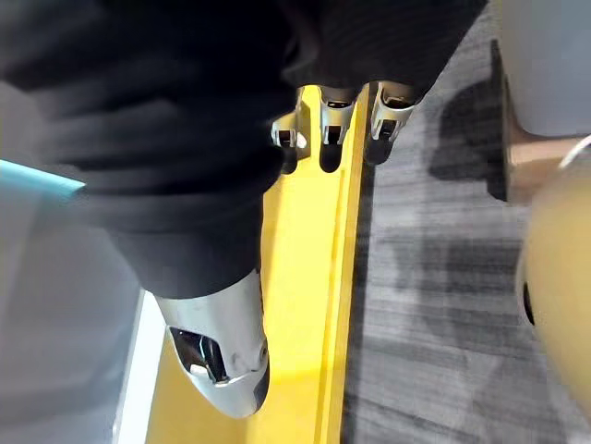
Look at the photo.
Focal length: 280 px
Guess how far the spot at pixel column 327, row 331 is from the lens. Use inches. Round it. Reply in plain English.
The depth is 17 inches.
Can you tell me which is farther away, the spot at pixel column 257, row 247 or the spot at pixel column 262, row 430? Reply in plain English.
the spot at pixel column 262, row 430
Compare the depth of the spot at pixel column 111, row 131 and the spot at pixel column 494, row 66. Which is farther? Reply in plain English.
That's the spot at pixel column 494, row 66.
